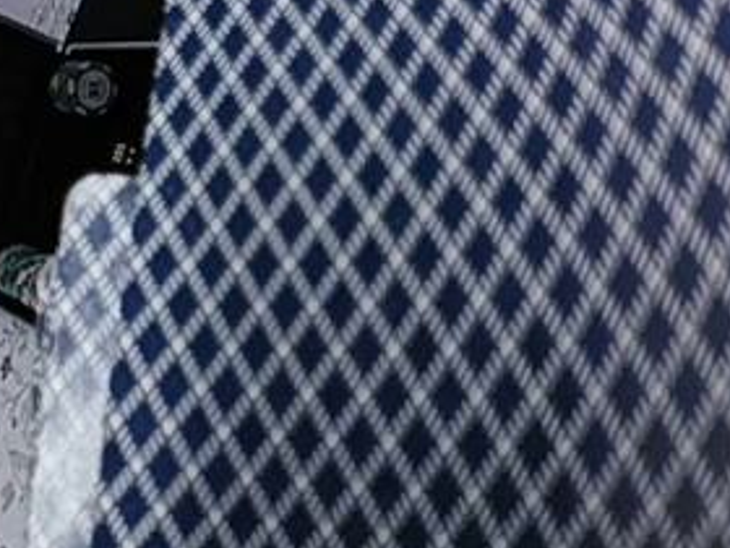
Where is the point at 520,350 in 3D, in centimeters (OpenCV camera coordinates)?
(1.0, 0.5, 5.7)

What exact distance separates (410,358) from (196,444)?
0.055 ft

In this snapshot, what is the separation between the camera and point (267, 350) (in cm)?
6.2

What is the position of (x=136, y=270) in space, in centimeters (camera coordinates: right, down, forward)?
(-1.7, 0.0, 6.6)

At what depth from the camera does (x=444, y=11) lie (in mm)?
62

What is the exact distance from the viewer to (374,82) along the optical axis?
6.3 cm

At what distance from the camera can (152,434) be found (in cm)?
6.4

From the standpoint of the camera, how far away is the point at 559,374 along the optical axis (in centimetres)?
5.6

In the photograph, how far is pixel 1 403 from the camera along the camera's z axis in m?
0.641

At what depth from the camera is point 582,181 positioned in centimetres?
5.7

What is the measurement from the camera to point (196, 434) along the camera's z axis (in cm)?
6.2

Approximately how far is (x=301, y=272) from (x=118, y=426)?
0.018 meters

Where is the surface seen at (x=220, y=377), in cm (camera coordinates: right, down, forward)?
(-1.0, 0.7, 6.3)

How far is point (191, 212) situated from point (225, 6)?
1.7 centimetres

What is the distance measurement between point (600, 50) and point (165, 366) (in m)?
0.038

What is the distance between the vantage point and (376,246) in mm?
61
